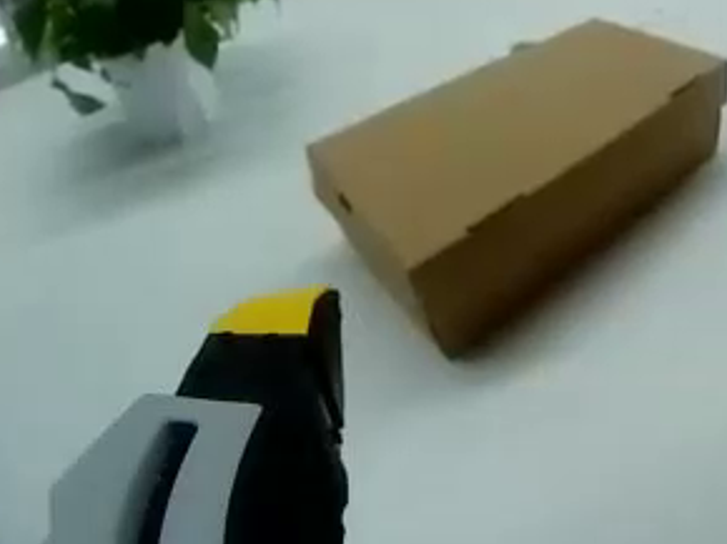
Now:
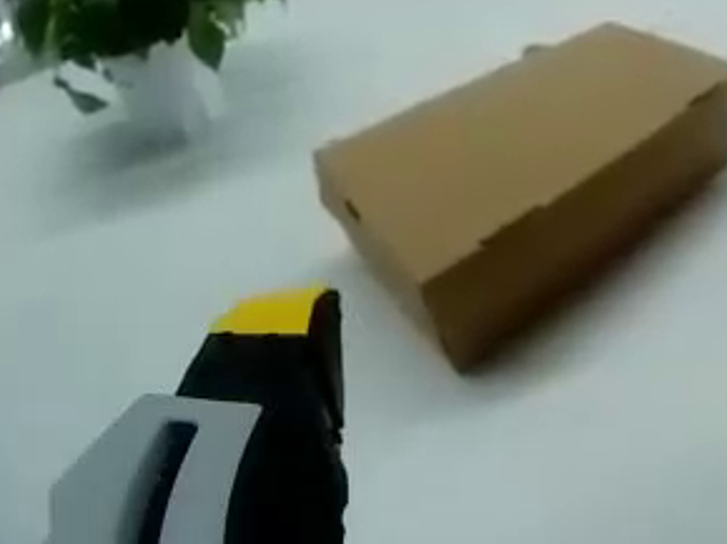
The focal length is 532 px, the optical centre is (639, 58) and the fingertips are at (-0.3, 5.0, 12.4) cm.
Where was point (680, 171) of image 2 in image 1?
[663, 162]
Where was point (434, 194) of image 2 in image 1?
[424, 184]
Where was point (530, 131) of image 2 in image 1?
[516, 123]
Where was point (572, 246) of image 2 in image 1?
[552, 236]
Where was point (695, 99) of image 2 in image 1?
[676, 90]
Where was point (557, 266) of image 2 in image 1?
[538, 256]
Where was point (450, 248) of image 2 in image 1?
[437, 235]
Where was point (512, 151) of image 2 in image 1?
[499, 142]
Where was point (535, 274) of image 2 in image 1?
[521, 262]
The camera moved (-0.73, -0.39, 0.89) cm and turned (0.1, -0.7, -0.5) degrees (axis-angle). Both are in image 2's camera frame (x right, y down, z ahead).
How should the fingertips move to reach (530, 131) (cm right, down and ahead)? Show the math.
In image 1: (516, 123)
Lens distortion: small
With the camera's turn undone = (516, 123) rotated by (-0.1, 0.7, 0.5) degrees = (522, 123)
Parallax in x = 522 − 530 = -8 px, too small to triangulate
Depth by eye ≈ 34.0 cm
Right of the camera ≈ -7.1 cm
Down from the camera ≈ 4.8 cm
From the fingertips = (right, down, depth) − fingertips = (-7.1, 4.8, 34.0) − (-0.3, 5.0, 12.4) = (-6.8, -0.2, 21.6) cm
Between the fingers? no
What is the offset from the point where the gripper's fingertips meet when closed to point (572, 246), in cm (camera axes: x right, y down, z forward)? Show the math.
In image 1: (552, 236)
Lens distortion: too large to triangulate
Depth by eye ≈ 31.2 cm
Right of the camera ≈ -4.1 cm
Down from the camera ≈ 11.7 cm
From the fingertips = (right, down, depth) − fingertips = (-4.1, 11.7, 31.2) − (-0.3, 5.0, 12.4) = (-3.8, 6.7, 18.8) cm
Between the fingers? no
